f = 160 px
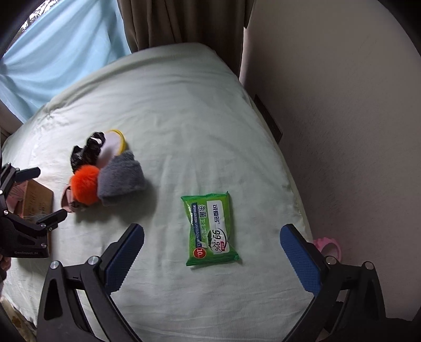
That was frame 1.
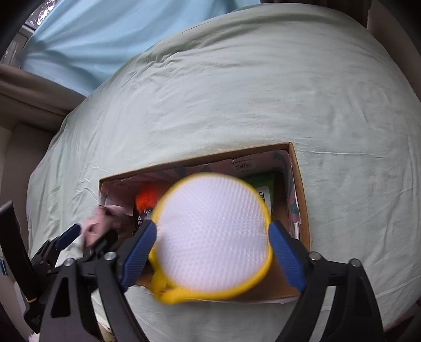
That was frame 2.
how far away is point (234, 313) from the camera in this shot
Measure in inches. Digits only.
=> 8.3
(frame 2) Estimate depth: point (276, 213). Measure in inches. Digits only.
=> 8.8
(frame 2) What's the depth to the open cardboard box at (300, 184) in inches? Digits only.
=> 5.6
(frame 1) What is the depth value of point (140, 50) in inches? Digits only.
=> 18.6
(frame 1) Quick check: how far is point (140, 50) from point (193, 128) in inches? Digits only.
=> 21.1
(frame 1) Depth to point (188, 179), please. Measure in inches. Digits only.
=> 10.9
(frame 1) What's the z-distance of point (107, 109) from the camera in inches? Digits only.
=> 14.4
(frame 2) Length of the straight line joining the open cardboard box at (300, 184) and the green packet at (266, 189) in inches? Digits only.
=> 2.9
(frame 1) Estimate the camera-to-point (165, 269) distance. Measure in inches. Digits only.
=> 8.5
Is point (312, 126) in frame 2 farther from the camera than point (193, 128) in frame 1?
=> No
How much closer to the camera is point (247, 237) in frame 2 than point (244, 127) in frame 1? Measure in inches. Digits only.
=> 7.6
